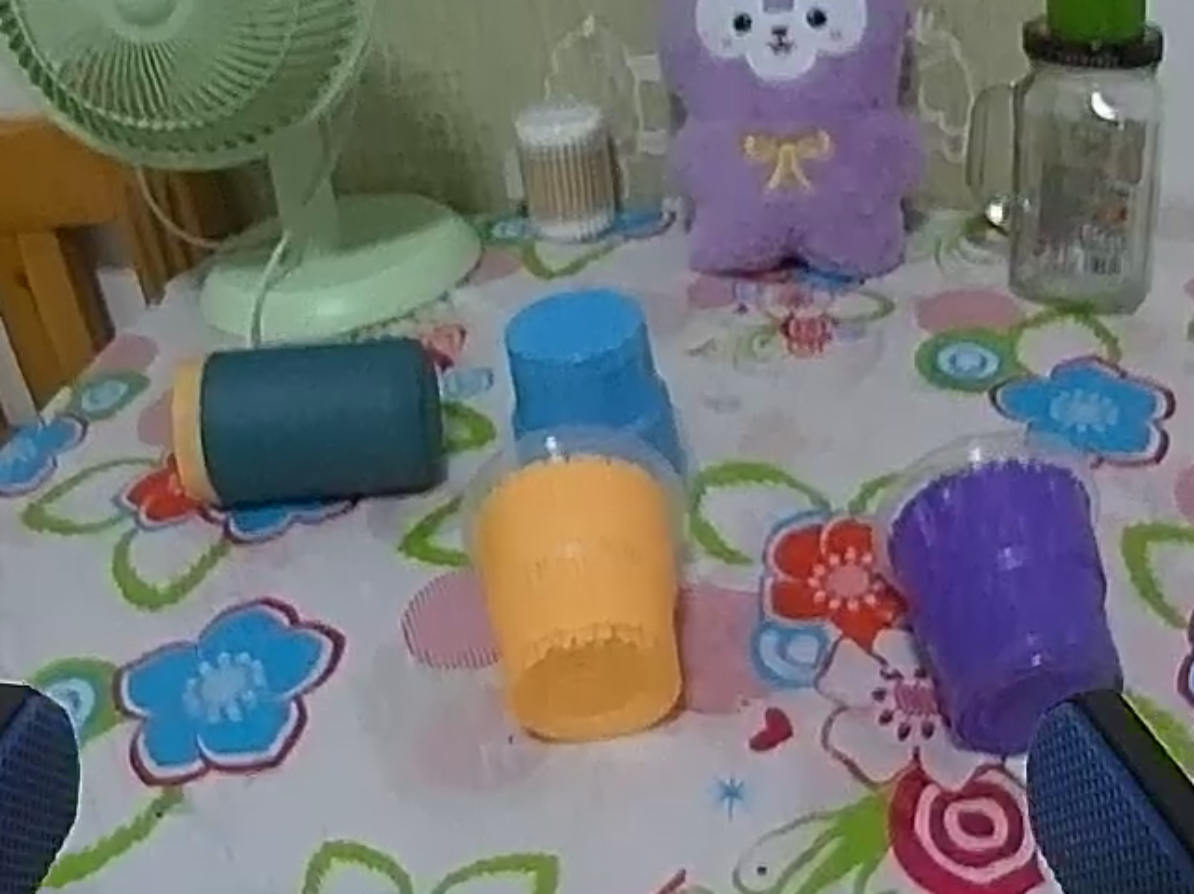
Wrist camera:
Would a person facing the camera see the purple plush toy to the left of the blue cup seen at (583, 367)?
yes
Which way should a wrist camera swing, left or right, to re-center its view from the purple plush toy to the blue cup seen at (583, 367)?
left
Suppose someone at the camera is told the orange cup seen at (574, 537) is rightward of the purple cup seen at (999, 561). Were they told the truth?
no
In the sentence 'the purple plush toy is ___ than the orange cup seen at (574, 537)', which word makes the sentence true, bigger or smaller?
bigger
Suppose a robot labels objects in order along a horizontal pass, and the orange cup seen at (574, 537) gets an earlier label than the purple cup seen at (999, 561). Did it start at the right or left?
left
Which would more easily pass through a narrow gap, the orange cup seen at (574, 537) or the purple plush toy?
the orange cup
